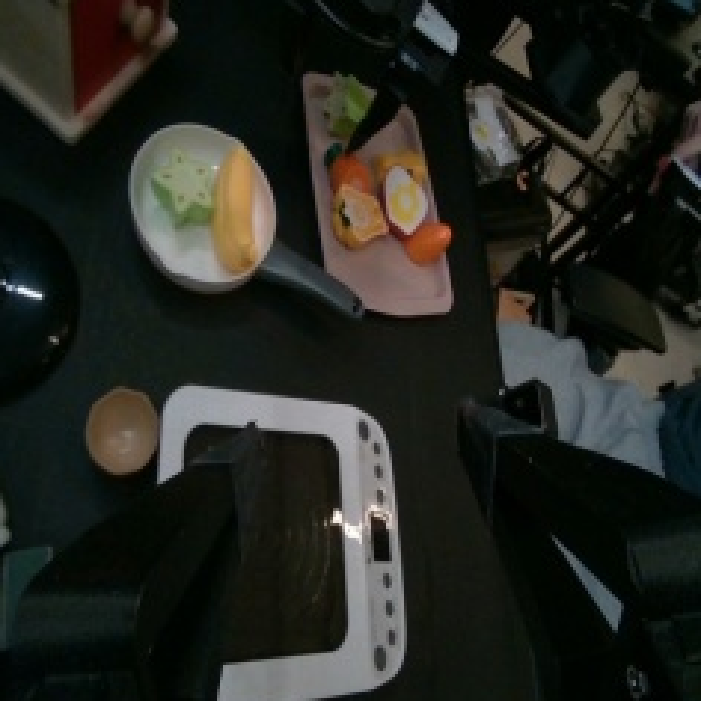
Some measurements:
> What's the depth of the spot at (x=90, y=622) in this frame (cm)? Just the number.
6.8
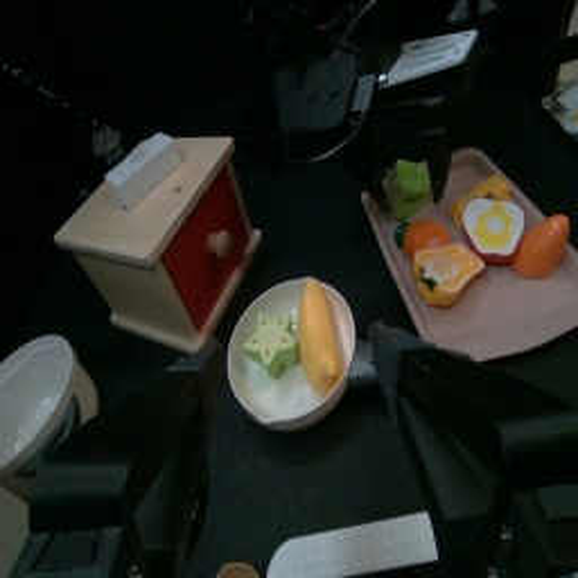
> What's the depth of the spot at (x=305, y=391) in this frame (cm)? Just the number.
30.0
